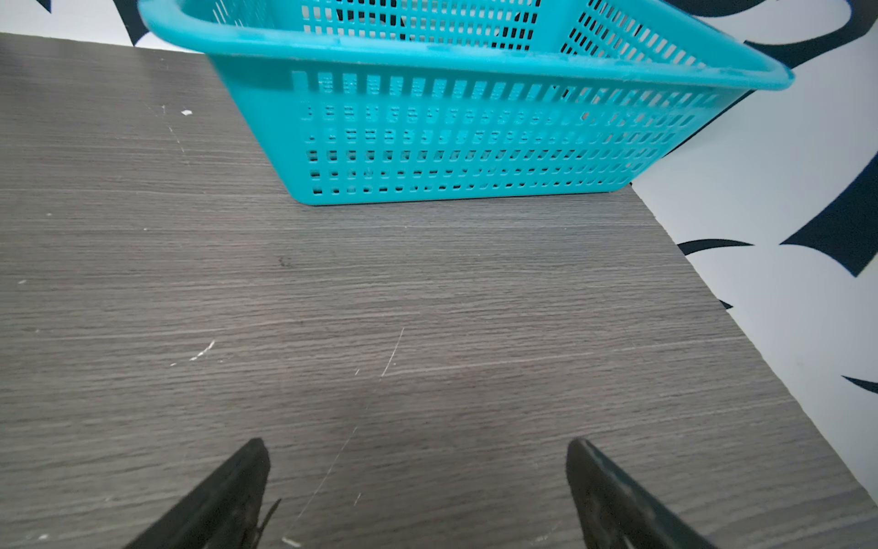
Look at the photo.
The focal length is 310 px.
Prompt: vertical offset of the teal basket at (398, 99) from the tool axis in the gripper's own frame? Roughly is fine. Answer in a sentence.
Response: Jog 9 cm up.

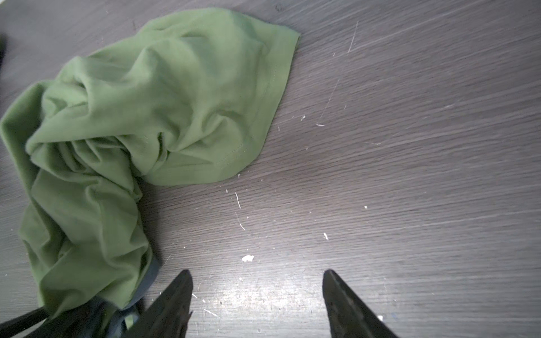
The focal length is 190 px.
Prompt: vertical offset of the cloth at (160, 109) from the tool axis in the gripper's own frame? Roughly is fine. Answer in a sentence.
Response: Jog 6 cm up.

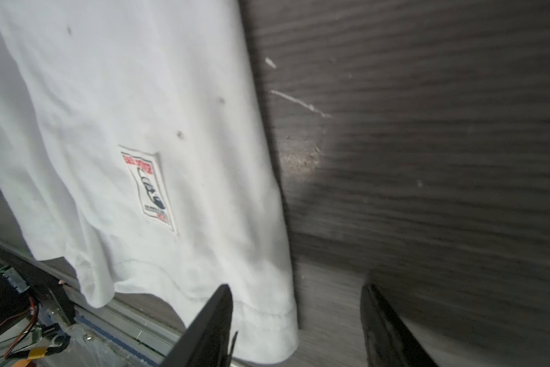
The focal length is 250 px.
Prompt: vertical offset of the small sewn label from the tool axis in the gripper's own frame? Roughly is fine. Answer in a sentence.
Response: Jog 3 cm up.

